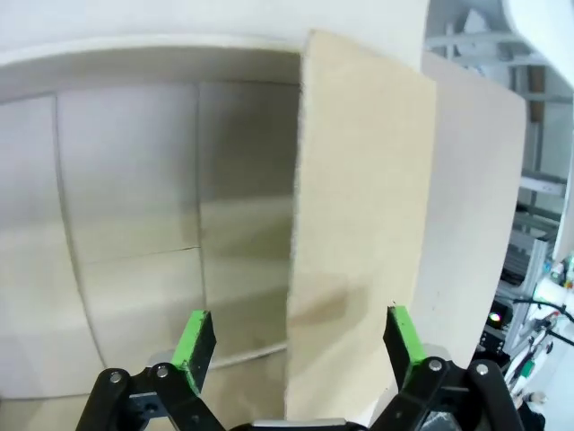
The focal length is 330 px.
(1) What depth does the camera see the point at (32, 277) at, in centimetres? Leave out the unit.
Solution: 18.4
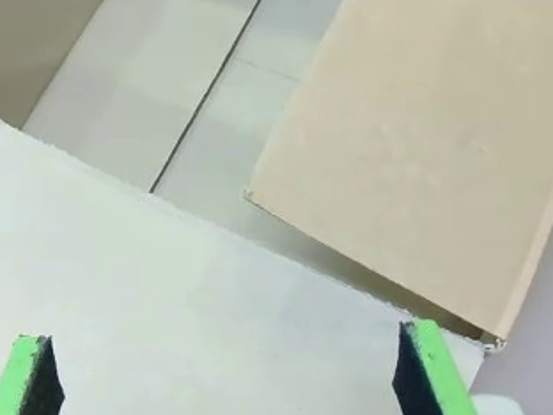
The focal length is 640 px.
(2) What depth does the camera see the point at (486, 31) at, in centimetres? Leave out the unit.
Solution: 26.8
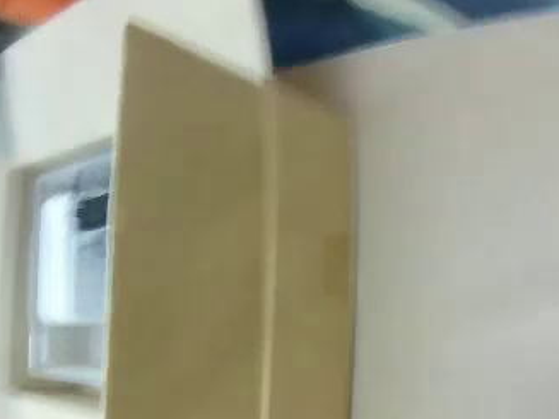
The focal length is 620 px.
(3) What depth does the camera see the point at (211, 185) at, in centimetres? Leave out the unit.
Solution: 35.9
